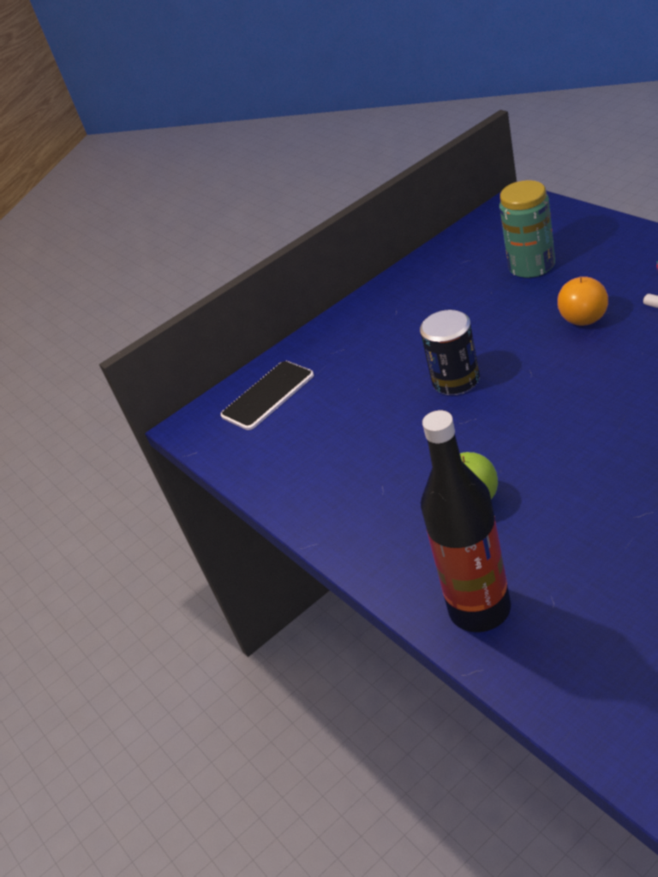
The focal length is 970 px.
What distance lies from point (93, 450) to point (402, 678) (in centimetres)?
118.4

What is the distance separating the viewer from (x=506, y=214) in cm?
158.5

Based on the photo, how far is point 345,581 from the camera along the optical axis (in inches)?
49.19

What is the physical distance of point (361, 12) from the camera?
363.6 centimetres

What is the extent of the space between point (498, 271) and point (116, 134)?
3126mm

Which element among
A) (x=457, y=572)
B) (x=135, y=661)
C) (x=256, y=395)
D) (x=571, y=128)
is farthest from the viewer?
(x=571, y=128)

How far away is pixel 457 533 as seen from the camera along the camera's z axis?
103.0 centimetres

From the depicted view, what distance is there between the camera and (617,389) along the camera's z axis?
1395 mm

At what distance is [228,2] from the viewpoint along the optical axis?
12.402 ft

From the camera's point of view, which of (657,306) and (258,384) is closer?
(657,306)

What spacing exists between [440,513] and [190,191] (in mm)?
2957

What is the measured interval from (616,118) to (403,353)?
7.115 feet

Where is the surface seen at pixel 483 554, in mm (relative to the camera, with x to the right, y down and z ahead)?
(169, 126, 1060)

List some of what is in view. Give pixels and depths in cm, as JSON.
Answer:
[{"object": "jar", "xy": [527, 229], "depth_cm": 158.5}, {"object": "can", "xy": [450, 352], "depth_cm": 141.5}]

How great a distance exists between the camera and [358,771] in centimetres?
173.9

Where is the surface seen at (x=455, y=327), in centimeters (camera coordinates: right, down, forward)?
(18.3, -16.1, 141.2)

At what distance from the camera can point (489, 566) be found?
1076 millimetres

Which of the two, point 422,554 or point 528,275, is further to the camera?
point 528,275
